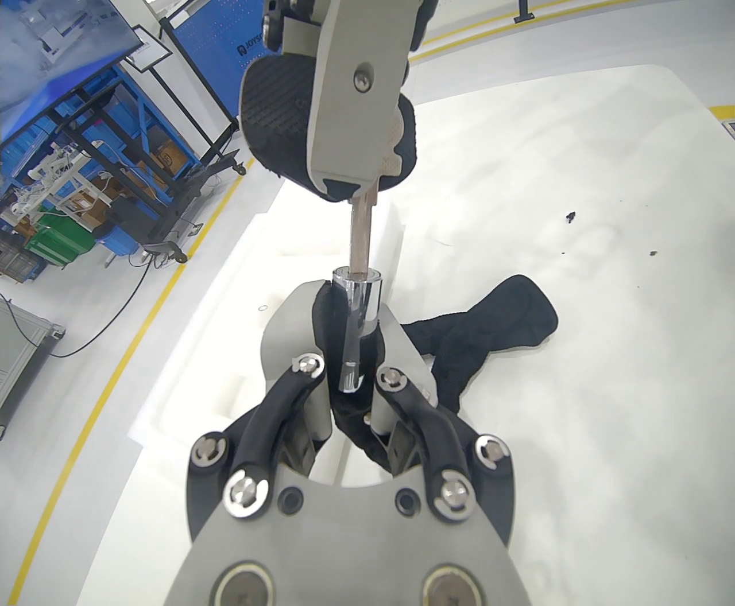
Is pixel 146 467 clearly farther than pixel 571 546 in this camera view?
Yes

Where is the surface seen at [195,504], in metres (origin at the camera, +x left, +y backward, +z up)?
(0.037, -0.062, -0.046)

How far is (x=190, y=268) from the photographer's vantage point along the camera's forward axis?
1.787m

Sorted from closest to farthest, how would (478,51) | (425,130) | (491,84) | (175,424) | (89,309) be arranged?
(175,424), (425,130), (491,84), (478,51), (89,309)

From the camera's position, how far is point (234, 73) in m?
2.708

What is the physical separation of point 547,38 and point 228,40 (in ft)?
8.969

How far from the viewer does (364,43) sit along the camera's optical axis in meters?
0.064

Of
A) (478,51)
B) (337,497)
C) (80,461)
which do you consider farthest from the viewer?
(478,51)

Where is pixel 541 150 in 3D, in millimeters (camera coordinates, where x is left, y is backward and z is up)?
(-232, -321, 194)

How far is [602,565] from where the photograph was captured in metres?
0.131

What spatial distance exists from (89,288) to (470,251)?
342.1 centimetres

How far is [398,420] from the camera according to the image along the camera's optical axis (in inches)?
3.23

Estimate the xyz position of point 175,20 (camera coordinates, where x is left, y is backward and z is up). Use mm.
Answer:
(1728, -2411, 2836)

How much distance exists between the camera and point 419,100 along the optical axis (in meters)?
1.792

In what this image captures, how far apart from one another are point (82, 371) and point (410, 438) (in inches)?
95.67

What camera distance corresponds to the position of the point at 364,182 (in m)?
0.084

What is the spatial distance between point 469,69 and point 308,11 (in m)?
2.431

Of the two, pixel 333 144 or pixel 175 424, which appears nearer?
pixel 333 144

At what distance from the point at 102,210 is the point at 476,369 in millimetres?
3106

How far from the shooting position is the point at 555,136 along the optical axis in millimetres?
324

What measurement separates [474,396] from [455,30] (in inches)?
128.31

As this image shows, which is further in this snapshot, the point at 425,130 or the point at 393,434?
the point at 425,130

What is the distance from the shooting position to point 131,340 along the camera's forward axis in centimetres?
161.6
